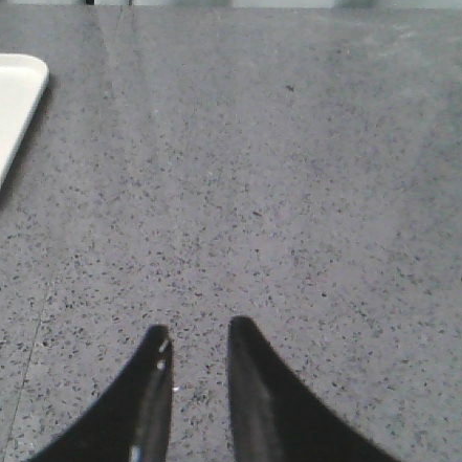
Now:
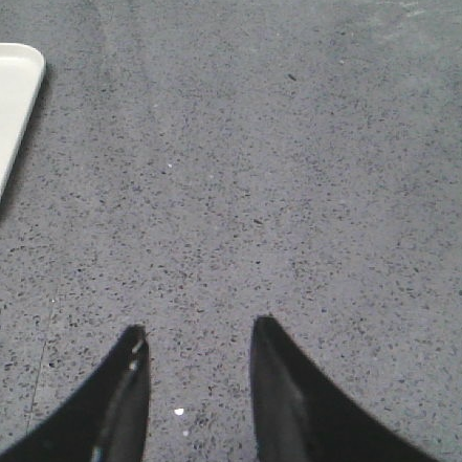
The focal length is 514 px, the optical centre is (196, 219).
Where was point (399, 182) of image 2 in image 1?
[397, 180]
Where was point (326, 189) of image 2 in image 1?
[325, 185]
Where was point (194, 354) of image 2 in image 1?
[191, 335]
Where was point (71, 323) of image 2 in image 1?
[67, 304]
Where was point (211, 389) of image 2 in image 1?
[208, 367]
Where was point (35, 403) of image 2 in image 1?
[26, 380]
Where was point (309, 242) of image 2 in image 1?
[309, 232]
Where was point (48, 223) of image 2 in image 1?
[46, 213]
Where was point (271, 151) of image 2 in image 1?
[270, 151]
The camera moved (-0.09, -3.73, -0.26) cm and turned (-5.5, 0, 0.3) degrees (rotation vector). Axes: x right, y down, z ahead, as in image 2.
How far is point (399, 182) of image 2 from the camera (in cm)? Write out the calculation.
In image 1: (397, 180)
Lens distortion: small
Corrected for the turn = (397, 180) rotated by (5.5, 0, -0.3) degrees = (399, 129)
Disparity in y = 129 − 182 = -53 px
Pixels from centre = 129 − 219 = -90 px
Depth = (focal length × move down − pixels from centre × move ahead) / disparity = (514 × (-3.73) − (-90) × (-0.26)) / (-53) = (-1917.22 − 23.4) / (-53) = -1940.62 / (-53) = 36.6 cm
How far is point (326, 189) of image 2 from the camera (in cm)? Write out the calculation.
In image 1: (325, 185)
Lens distortion: small
Corrected for the turn = (325, 185) rotated by (5.5, 0, -0.3) degrees = (326, 134)
Disparity in y = 134 − 189 = -55 px
Pixels from centre = 134 − 219 = -85 px
Depth = (focal length × move down − pixels from centre × move ahead) / disparity = (514 × (-3.73) − (-85) × (-0.26)) / (-55) = (-1917.22 − 22.1) / (-55) = -1939.32 / (-55) = 35.3 cm
